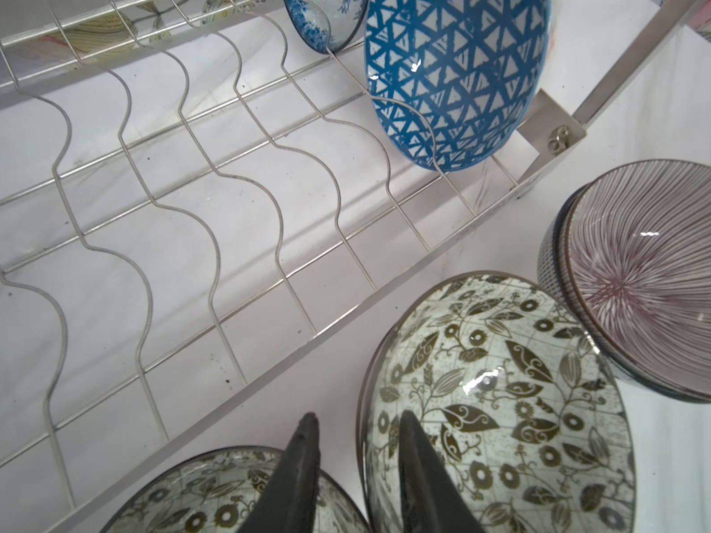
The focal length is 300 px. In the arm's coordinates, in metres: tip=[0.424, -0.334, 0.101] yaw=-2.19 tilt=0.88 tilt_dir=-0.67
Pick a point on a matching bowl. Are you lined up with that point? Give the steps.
Matching bowl: at (195, 499)
Going straight down, the gripper lands at: (355, 428)
Gap right in the image ~ -0.069 m
Gap up in the image ~ -0.029 m
Image right, in the arm's axes = (cos(yaw), sin(yaw)) = (cos(-2.19), sin(-2.19)) = (-0.580, -0.814)
Image up, in the arm's axes = (-sin(yaw), cos(yaw)) = (0.814, -0.580)
Move = gap right * image right + gap up * image up = -0.069 * (-0.580, -0.814) + (-0.029) * (0.814, -0.580) = (0.016, 0.073) m
New position = tip + move = (0.424, -0.334) + (0.016, 0.073) = (0.440, -0.261) m
Distance to move = sqrt(0.016**2 + 0.073**2) = 0.075 m
Lined up (within 0.02 m)? 0.075 >= 0.02, so no
